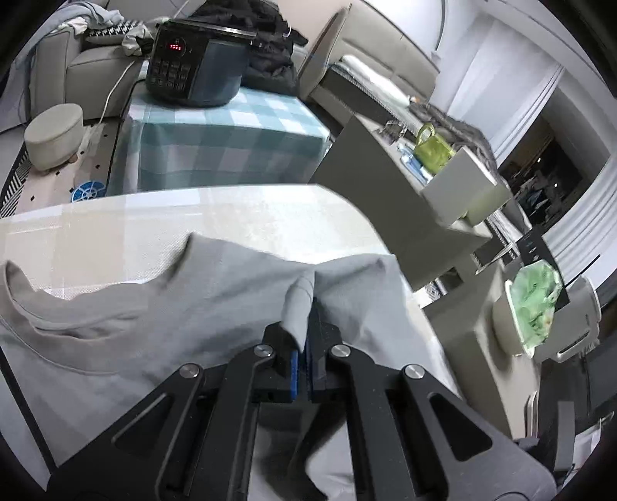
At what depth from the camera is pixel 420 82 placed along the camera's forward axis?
2.328 metres

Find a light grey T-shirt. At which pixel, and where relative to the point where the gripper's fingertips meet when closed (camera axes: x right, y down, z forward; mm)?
(162, 308), offset (-98, 13, 12)

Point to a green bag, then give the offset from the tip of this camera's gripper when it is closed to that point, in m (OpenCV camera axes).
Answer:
[431, 148], offset (0.346, -0.281, 0.391)

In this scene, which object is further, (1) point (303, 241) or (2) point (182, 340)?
(1) point (303, 241)

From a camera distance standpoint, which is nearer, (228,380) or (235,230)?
(228,380)

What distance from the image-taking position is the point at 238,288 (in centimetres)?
16.4

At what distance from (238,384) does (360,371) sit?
0.131ft

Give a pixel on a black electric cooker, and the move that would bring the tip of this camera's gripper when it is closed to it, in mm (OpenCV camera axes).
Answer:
(196, 65), offset (-224, -415, 236)

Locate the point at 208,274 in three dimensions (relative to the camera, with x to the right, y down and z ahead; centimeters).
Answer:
(-6.8, 2.4, 16.4)

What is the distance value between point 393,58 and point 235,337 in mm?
2962

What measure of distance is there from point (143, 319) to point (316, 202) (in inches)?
9.32

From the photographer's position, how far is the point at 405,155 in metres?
0.500

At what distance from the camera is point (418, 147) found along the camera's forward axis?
552mm

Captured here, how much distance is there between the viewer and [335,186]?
0.585 metres

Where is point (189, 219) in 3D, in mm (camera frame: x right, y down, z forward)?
(-103, -20, 200)

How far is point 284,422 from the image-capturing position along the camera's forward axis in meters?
0.116

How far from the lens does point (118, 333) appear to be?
0.121 m

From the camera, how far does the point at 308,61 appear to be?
5.826 ft

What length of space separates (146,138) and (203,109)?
0.553 feet

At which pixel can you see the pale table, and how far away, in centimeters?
(231, 215), 22.5 centimeters

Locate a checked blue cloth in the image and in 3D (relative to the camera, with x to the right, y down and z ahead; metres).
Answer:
(231, 135), at (-0.173, -0.265, 0.528)

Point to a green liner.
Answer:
(531, 308)

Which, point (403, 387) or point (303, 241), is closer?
point (403, 387)
